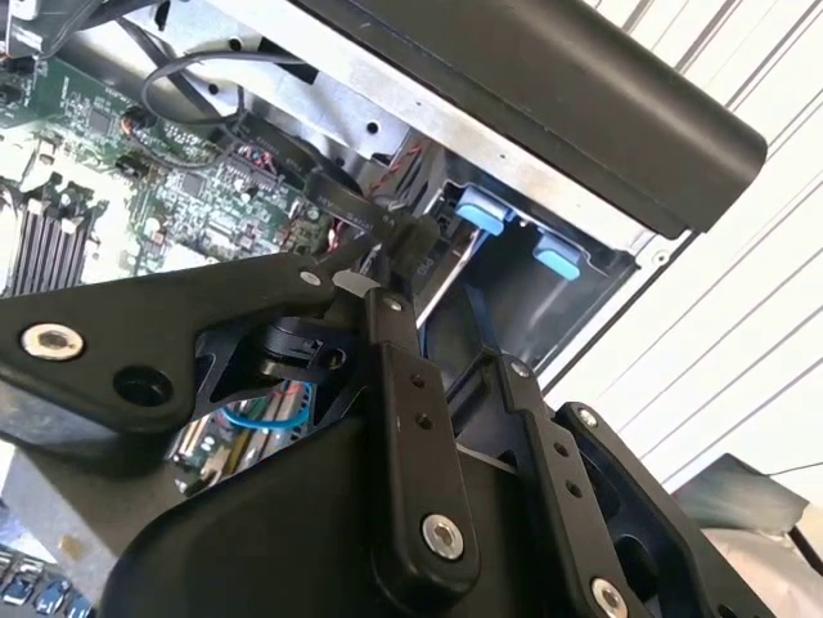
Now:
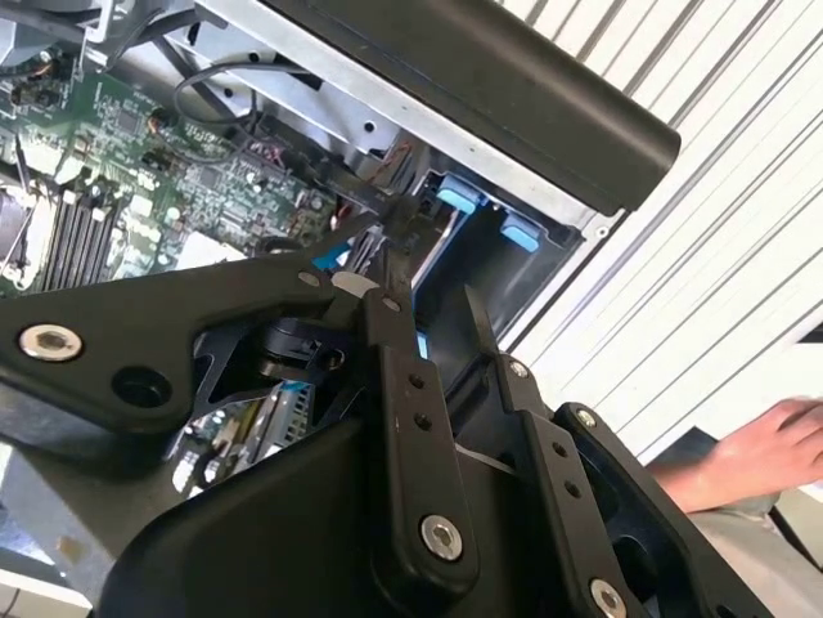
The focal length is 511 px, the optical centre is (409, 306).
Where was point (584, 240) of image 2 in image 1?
[638, 267]
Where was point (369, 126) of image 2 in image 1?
[373, 127]
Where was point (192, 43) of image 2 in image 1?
[160, 27]
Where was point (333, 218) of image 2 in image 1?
[331, 232]
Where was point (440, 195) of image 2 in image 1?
[460, 211]
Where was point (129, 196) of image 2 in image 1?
[103, 205]
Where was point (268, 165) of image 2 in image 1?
[257, 171]
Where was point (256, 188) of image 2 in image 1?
[245, 196]
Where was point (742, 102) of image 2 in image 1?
[797, 98]
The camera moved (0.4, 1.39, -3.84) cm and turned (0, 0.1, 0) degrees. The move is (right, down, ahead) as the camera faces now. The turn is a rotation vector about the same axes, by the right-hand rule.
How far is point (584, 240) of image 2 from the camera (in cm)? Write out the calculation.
Match in image 1: (638, 267)
Lens distortion: small
Without the rotation = (638, 267) rotated by (0, -0.1, 0) degrees = (637, 267)
Disparity in x = 637 - 584 = 53 px
Pixels from centre = 637 - 409 = 228 px
Depth = (focal length * move right - pixels from centre * move ahead) / disparity = (511 * 0.4 - 228 * (-3.84)) / 53 = (204.4 - (-875.52)) / 53 = 1079.92 / 53 = 20.4 cm
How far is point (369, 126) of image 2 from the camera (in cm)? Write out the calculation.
Match in image 1: (373, 127)
Lens distortion: small
Without the rotation = (373, 127) rotated by (0, -0.1, 0) degrees = (372, 127)
Disparity in x = 372 - 369 = 3 px, too small to triangulate
Depth: about 25.1 cm
